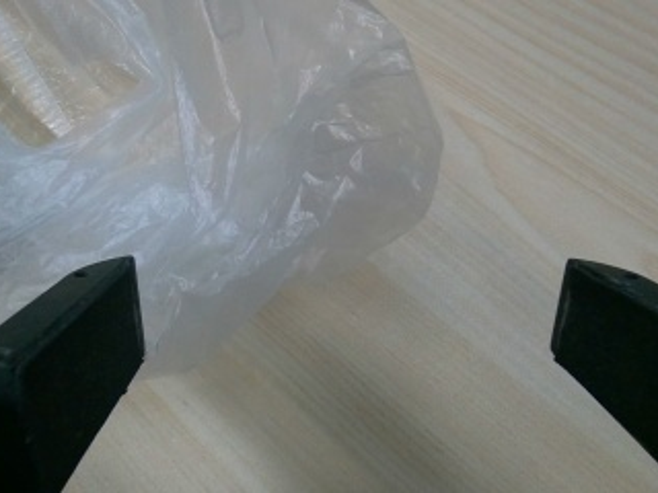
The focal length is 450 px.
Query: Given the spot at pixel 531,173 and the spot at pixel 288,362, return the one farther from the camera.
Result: The spot at pixel 531,173
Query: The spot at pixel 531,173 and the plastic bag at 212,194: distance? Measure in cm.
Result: 12.1cm
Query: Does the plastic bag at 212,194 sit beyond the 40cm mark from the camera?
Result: No
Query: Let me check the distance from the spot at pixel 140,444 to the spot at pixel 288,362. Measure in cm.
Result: 5.4cm
